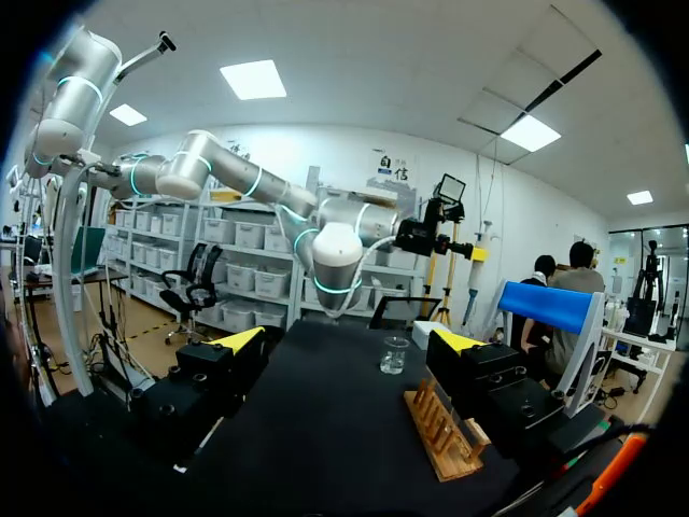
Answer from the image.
<question>the camera and the spot at (390,323) more than 9.2 ft apart?</question>
<answer>no</answer>
<question>If you measured from the camera, would the spot at (466,145) or the rack at (443,431) be closer? Use a full sentence.</question>
<answer>From the camera's viewpoint, the closer of the spot at (466,145) and the rack at (443,431) is the rack at (443,431).</answer>
<question>Please compute the straight-line distance between the rack at (443,431) and the spot at (476,231). Use a full sentence.</question>
<answer>The vector from the rack at (443,431) to the spot at (476,231) has a length of 9.2 ft.</answer>
<question>Find out if the spot at (326,177) is farther than 20 ft from the camera</question>
<answer>no</answer>
<question>Which is the far one, the spot at (248,158) or the spot at (336,102)? Use a full sentence.</question>
<answer>From the camera's viewpoint, the farther of the spot at (248,158) and the spot at (336,102) is the spot at (248,158).</answer>
<question>Is the spot at (357,312) at a shallower depth than the spot at (476,231)?</question>
<answer>yes</answer>
<question>Let me check the distance from the spot at (357,312) to the spot at (390,323). Use a full sentence.</question>
<answer>The vector from the spot at (357,312) to the spot at (390,323) has a length of 2.4 ft.</answer>
